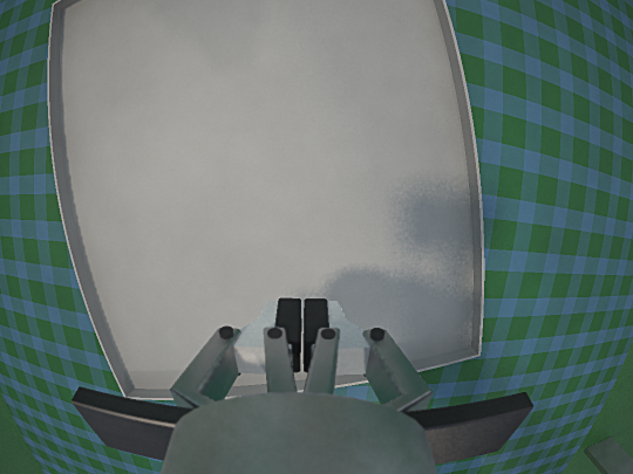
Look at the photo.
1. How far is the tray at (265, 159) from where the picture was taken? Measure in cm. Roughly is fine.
Approximately 18cm.
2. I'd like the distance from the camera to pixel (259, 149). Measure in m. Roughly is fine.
I'd estimate 0.18m.
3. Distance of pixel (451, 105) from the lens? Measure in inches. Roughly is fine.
7in from the camera.
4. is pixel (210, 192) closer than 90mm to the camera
no
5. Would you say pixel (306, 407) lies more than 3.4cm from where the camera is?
yes
